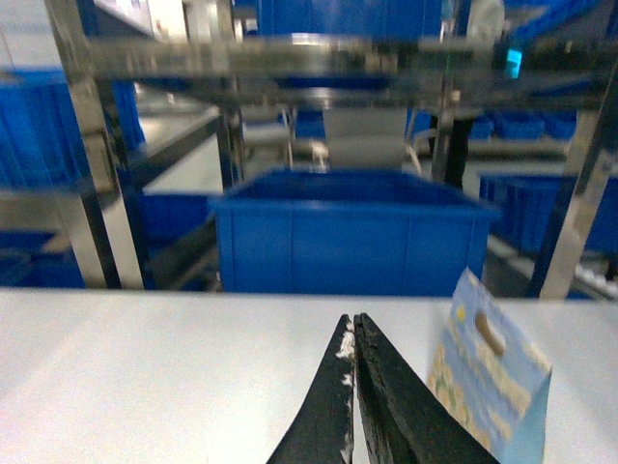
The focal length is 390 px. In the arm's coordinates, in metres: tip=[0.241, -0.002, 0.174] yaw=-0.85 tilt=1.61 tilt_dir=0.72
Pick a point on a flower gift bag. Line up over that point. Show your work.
Flower gift bag: pixel (488, 378)
Spot straight below the gripper: below the image
Gap right in the image ≈ 0.131 m
Gap up in the image ≈ 0.149 m
Image right, in the arm's axes = (cos(yaw), sin(yaw)) = (cos(-0.85), sin(-0.85)) = (0.660, -0.751)
Image up, in the arm's axes = (-sin(yaw), cos(yaw)) = (0.751, 0.660)
Move = gap right * image right + gap up * image up = 0.131 * (0.660, -0.751) + 0.149 * (0.751, 0.660) = (0.198, 0.000) m
Goal = tip + move = (0.241, -0.002) + (0.198, 0.000) = (0.439, -0.002) m
Length of the move = sqrt(0.198^2 + 0.000^2) = 0.198 m
Lined up already (within 0.02 m)? 0.198 >= 0.02, so no
